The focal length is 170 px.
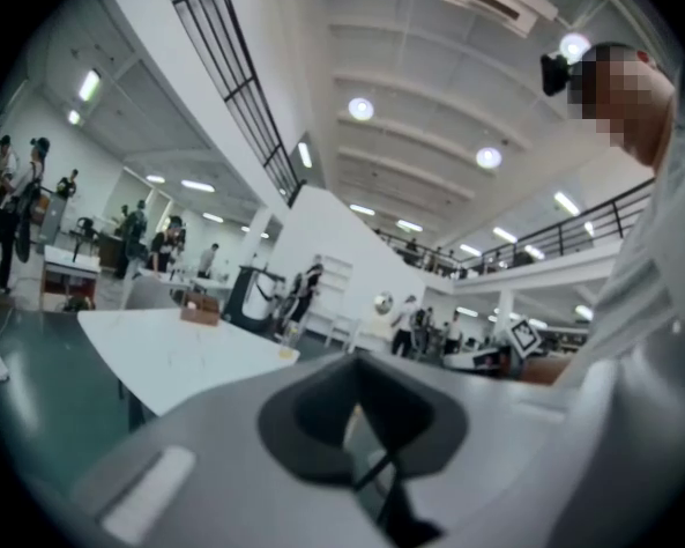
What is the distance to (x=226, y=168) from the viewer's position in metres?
2.732

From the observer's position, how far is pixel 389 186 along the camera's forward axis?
6701mm

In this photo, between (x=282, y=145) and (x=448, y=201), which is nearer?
(x=282, y=145)

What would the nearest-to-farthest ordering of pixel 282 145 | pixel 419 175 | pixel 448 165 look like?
pixel 282 145
pixel 448 165
pixel 419 175

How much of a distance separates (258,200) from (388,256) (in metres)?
3.234

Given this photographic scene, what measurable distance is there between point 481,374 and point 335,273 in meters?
3.903

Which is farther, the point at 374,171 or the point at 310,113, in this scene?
the point at 374,171

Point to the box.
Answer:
(199, 308)

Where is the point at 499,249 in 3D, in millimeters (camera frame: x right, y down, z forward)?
(4445, -678, 3822)

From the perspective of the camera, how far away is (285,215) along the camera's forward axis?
429.8 centimetres

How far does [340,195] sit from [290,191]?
469.7 cm

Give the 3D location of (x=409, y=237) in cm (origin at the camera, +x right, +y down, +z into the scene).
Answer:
(371.7, -202.4, 910.3)

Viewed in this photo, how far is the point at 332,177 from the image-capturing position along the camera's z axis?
21.327 feet

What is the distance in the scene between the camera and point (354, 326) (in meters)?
3.842

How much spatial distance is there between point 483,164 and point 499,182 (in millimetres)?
2160

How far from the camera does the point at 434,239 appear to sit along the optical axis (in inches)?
335.49

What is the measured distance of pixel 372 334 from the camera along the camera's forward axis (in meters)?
3.729

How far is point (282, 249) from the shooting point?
13.921ft
